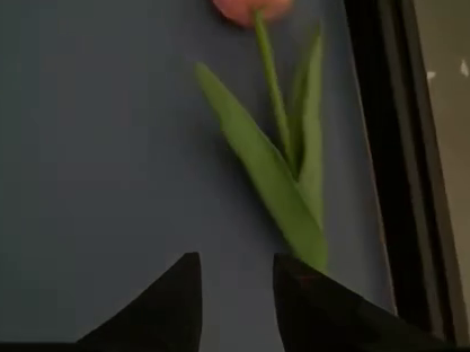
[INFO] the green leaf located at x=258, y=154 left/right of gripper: right
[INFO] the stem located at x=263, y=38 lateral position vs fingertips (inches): 0.6 to the right
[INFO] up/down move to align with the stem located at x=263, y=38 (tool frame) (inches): 2.7 up
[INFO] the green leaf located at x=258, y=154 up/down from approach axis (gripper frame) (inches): 0.9 up
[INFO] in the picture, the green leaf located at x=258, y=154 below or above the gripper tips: above
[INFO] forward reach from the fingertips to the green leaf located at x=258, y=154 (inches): 1.9
